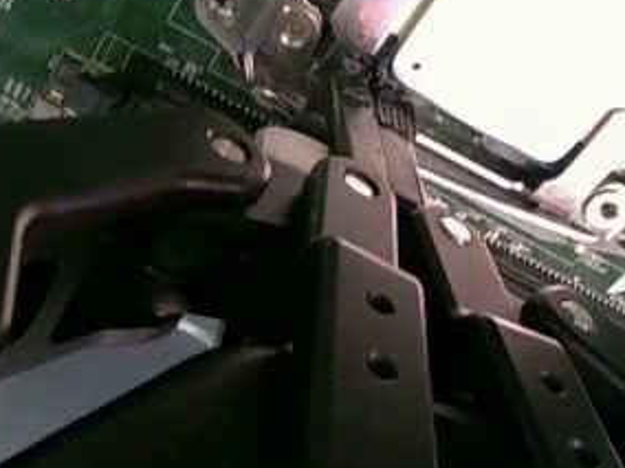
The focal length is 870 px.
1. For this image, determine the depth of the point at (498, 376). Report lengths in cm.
~9 centimeters
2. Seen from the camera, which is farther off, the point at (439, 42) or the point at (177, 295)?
The point at (439, 42)
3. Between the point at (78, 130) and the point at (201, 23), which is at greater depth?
The point at (201, 23)
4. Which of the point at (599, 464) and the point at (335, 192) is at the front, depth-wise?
The point at (599, 464)
